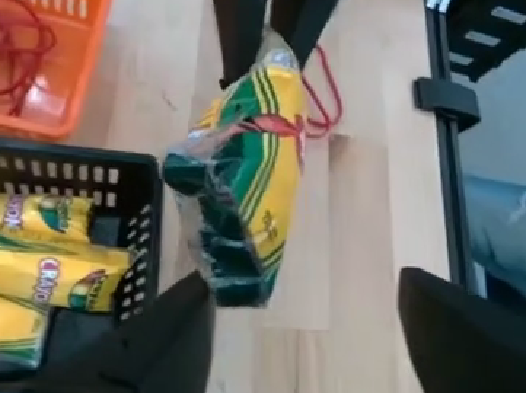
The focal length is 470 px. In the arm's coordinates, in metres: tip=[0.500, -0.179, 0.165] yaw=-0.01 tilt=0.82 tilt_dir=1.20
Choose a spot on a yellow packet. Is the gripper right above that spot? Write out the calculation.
Yellow packet: pixel (22, 264)
Where the gripper would land: (174, 348)
Error right in the picture ≈ -0.074 m
Error up in the picture ≈ 0.026 m
Picture right, in the arm's axes = (cos(yaw), sin(yaw)) = (cos(-0.01), sin(-0.01)) = (1.000, -0.010)
Picture up, in the arm's axes = (-sin(yaw), cos(yaw)) = (0.010, 1.000)
Move = error right * picture right + error up * picture up = -0.074 * (1.000, -0.010) + 0.026 * (0.010, 1.000) = (-0.074, 0.027) m
Goal = tip + move = (0.500, -0.179) + (-0.074, 0.027) = (0.426, -0.152) m
Distance to move = sqrt((-0.074)^2 + 0.027^2) = 0.079 m
Lined up (within 0.02 m)? 0.079 >= 0.02, so no
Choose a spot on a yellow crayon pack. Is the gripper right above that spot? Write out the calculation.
Yellow crayon pack: pixel (51, 216)
Where the gripper would land: (174, 348)
Error right in the picture ≈ -0.068 m
Error up in the picture ≈ 0.053 m
Picture right, in the arm's axes = (cos(yaw), sin(yaw)) = (cos(-0.01), sin(-0.01)) = (1.000, -0.010)
Picture up, in the arm's axes = (-sin(yaw), cos(yaw)) = (0.010, 1.000)
Move = error right * picture right + error up * picture up = -0.068 * (1.000, -0.010) + 0.053 * (0.010, 1.000) = (-0.067, 0.054) m
Goal = tip + move = (0.500, -0.179) + (-0.067, 0.054) = (0.433, -0.125) m
Distance to move = sqrt((-0.067)^2 + 0.054^2) = 0.086 m
Lined up (within 0.02 m)? 0.086 >= 0.02, so no
